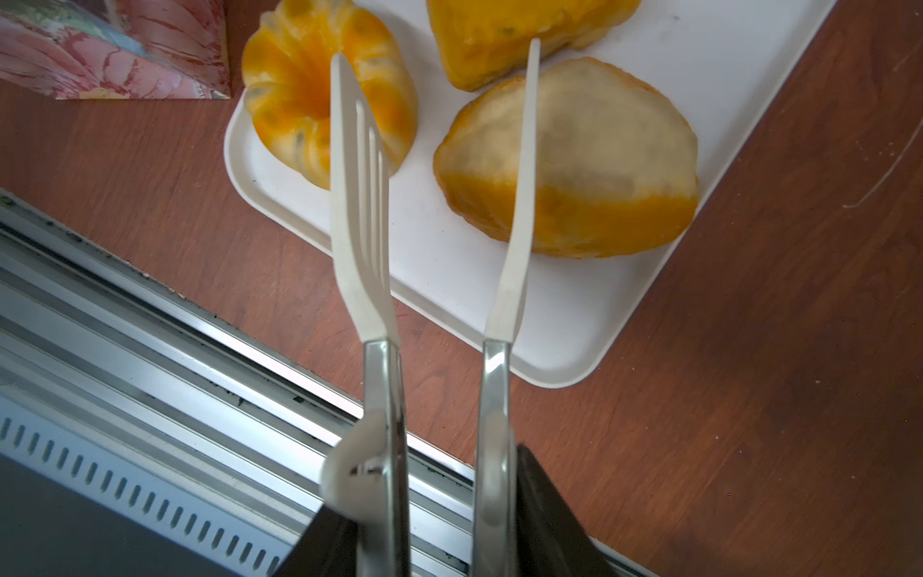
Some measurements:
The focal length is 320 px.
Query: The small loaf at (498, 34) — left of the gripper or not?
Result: no
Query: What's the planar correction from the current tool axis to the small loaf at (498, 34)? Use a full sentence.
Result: Aligning the claw with the small loaf at (498, 34) in the gripper frame takes 2.4cm right and 11.7cm up.
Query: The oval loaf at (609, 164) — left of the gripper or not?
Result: no
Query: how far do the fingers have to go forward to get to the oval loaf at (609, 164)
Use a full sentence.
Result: The remaining forward travel before the fingers are even with the oval loaf at (609, 164) is 9.2cm.
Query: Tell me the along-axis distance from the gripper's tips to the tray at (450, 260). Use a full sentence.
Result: Looking down the gripper's axis, the fingertips are behind the tray at (450, 260) by 13.3cm.
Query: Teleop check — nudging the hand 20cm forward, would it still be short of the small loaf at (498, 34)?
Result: no
